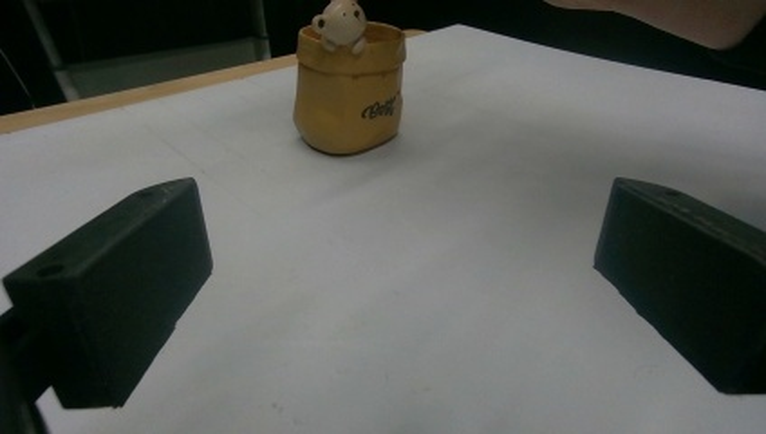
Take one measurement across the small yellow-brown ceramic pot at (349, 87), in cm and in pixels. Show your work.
Physical size ≈ 7.5 cm
Edges: (297, 75), (402, 81)
Size in the image = √((402 − 297)² + (81 − 75)²) = 105 px
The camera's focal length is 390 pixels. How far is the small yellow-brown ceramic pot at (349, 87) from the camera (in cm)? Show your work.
Distance from the camera = focal length × physical size ÷ size in the image = 390 × 7.5 ÷ 105 = 27.9 cm
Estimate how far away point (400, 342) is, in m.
0.168
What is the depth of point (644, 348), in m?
0.171
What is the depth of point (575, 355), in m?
0.166
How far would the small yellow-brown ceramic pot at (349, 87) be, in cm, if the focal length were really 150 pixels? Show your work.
Distance from the camera = focal length × physical size ÷ size in the image = 150 × 7.5 ÷ 105 = 10.7 cm
